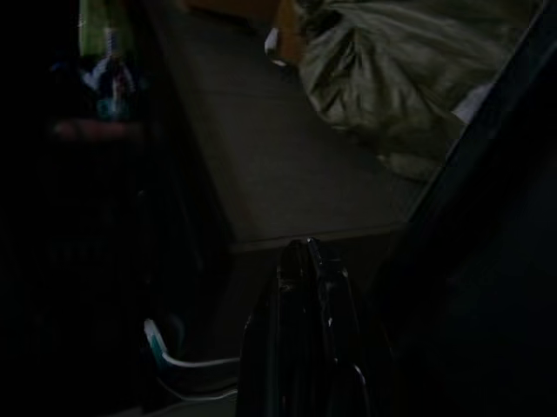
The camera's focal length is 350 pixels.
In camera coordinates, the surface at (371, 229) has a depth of 59 centimeters.
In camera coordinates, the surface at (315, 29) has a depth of 65 centimeters.
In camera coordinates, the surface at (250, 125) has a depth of 71 centimeters.
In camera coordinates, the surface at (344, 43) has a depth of 61 centimeters.
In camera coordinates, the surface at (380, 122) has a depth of 61 centimeters.
